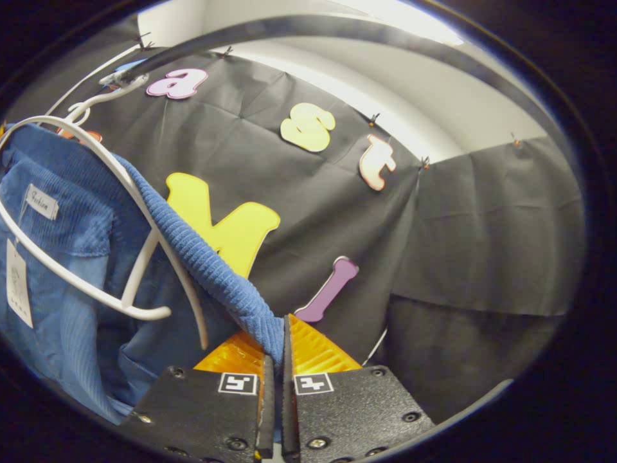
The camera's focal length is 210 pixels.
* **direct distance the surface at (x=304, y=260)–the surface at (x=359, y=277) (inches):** 9.6
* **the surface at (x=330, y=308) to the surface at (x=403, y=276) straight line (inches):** 14.0
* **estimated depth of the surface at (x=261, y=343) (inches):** 3.7
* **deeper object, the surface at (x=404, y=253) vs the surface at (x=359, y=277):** surface at (x=404, y=253)
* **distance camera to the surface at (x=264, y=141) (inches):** 22.8
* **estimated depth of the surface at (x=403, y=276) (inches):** 30.8
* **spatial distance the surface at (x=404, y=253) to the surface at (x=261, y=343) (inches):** 34.5
